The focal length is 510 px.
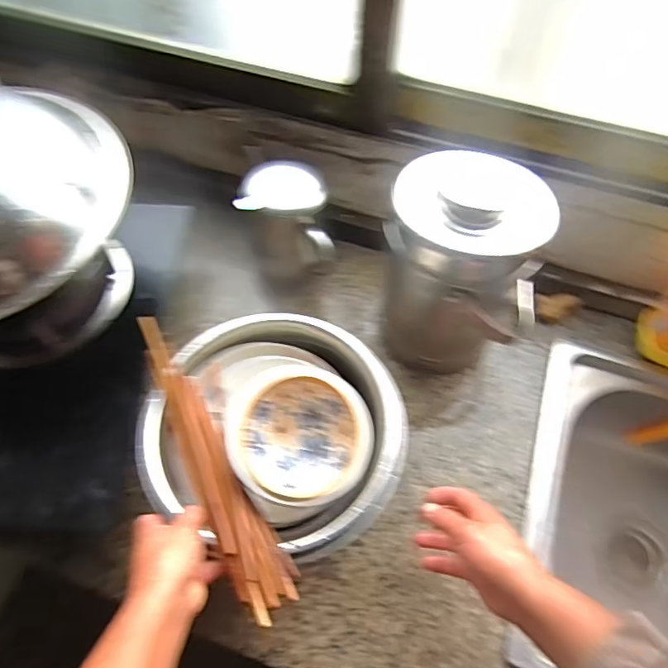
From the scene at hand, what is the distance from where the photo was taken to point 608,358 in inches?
27.42

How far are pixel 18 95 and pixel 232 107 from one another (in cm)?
25.9

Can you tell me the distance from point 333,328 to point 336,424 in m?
0.119

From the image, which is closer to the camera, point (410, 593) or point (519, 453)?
point (410, 593)

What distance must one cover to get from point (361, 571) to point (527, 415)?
285mm

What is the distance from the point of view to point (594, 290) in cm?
71.3

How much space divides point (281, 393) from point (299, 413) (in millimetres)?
28

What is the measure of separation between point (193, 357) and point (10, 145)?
0.269m

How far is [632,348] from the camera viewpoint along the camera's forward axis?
699 millimetres

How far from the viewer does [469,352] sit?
65.8 centimetres

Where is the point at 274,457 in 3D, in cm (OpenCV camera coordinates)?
(-5.9, 12.3, 51.1)

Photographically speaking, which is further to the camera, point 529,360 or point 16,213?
point 529,360

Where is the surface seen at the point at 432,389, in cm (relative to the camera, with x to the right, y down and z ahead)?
(12.9, 7.3, 67.1)

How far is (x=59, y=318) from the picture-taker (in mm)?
601

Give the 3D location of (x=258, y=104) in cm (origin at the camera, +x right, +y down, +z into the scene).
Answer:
(-10.2, -31.1, 69.5)

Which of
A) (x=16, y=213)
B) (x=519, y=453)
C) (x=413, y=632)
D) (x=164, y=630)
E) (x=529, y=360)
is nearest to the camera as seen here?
(x=164, y=630)

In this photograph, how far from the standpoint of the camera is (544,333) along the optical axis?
71.5 cm

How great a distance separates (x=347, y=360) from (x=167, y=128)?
460mm

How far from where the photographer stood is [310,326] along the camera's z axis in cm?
59.6

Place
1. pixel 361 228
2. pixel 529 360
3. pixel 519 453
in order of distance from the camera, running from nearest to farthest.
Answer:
1. pixel 519 453
2. pixel 529 360
3. pixel 361 228

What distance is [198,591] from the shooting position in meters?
0.419

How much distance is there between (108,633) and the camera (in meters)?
0.355
